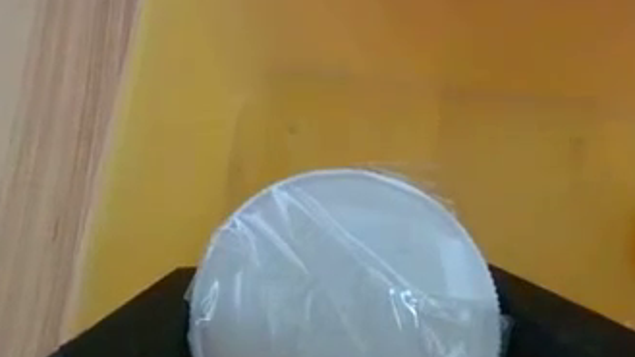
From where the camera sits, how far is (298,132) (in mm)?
176

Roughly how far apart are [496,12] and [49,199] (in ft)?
0.418

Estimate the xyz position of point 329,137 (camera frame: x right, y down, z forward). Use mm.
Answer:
(3, -11, 174)

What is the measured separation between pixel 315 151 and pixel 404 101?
0.029 m

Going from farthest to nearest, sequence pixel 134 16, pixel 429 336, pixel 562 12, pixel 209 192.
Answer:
pixel 134 16, pixel 209 192, pixel 562 12, pixel 429 336

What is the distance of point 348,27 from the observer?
0.518ft

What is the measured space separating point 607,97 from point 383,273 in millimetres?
115

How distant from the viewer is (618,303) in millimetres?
165

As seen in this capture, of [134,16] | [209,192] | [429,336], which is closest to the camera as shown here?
[429,336]

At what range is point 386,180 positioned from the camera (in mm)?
95

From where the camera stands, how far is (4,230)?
0.168 meters

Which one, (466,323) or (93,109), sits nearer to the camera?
(466,323)

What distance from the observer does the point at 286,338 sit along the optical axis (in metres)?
0.087

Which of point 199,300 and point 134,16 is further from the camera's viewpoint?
point 134,16

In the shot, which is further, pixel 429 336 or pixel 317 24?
pixel 317 24

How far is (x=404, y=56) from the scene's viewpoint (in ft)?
0.548

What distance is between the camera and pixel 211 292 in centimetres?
8.8

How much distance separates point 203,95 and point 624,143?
4.62 inches

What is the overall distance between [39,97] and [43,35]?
0.81 inches

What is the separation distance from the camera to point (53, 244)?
167 millimetres

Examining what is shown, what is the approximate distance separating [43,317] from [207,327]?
3.74 inches

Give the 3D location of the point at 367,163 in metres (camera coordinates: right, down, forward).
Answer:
(0.014, -0.004, 0.173)

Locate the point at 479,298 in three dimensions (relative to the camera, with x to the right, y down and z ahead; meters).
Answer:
(0.023, 0.017, 0.089)
